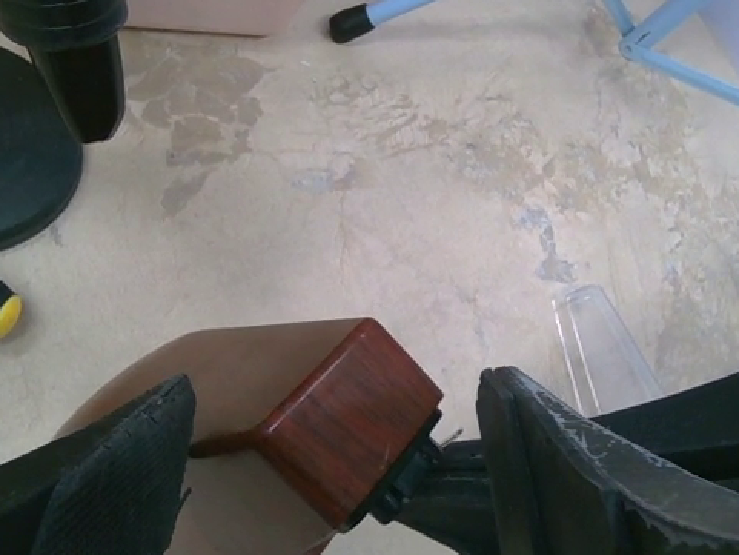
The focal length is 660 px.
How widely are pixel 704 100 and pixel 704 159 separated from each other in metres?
0.07

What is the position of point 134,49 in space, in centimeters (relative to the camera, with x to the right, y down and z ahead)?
(-12.9, -12.5, 36.3)

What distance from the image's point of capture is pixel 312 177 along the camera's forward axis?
0.38m

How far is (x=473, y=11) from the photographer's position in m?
0.49

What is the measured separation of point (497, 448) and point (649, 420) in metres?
0.06

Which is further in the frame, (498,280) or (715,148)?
(715,148)

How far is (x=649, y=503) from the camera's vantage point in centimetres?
7.4

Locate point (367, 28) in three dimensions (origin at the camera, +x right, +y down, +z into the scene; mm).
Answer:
(-1, -158, 417)

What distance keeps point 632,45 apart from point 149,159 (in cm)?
35.5

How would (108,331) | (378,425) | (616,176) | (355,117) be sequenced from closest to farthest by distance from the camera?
(378,425), (108,331), (355,117), (616,176)

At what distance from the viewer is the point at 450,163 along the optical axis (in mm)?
432

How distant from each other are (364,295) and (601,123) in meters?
0.27

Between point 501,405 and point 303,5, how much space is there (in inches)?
14.50

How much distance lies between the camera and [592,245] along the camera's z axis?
18.24 inches

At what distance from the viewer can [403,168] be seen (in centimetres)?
41.5

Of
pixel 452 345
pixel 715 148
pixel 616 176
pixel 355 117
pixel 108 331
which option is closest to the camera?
pixel 108 331

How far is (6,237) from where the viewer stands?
0.29 metres

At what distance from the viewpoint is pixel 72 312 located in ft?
0.99

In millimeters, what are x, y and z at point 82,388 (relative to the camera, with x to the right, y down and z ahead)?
(-127, 49, 294)

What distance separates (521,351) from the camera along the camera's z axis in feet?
1.33

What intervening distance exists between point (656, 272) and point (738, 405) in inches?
14.14

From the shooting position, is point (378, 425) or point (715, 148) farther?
point (715, 148)

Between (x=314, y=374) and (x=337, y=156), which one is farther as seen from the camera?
(x=337, y=156)
